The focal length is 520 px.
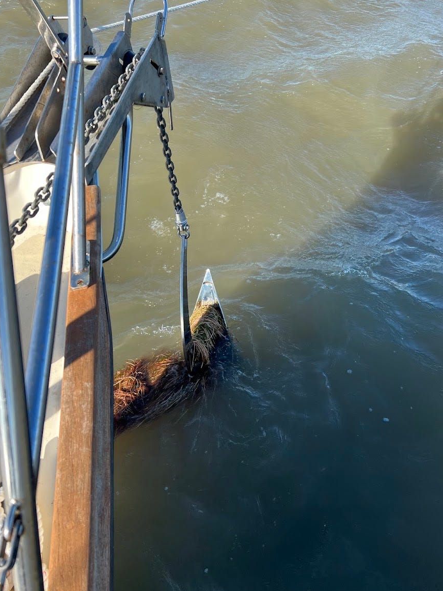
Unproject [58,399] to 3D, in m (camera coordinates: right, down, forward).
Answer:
(-0.59, 0.37, 1.88)

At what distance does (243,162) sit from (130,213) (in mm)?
1717

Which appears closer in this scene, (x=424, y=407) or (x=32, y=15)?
(x=32, y=15)

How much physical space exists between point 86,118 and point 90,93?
0.37 feet

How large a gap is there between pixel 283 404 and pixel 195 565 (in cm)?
134

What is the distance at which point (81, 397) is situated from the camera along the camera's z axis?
1.59m

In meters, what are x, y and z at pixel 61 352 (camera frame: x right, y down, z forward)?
(-0.62, 0.22, 2.01)

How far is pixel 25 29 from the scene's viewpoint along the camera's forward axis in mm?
9140

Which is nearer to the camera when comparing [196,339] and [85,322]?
[85,322]

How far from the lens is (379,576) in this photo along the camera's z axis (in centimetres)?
305

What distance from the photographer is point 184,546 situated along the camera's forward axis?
3169 mm

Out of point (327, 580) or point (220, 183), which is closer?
point (327, 580)

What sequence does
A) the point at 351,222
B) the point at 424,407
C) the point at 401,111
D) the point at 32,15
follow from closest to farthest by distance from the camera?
the point at 32,15
the point at 424,407
the point at 351,222
the point at 401,111

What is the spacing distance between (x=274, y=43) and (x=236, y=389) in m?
7.39

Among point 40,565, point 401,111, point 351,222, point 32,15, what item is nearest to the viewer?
point 40,565

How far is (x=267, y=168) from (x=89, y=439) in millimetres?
5576

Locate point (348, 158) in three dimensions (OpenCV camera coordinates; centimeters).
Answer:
(168, -181, 693)

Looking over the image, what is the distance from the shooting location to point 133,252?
5.43 m

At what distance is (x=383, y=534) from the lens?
3.24 m

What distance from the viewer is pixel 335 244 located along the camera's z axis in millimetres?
5677

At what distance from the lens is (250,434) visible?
3806 millimetres

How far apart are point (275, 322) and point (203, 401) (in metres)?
1.09

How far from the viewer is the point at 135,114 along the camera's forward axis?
23.9 ft
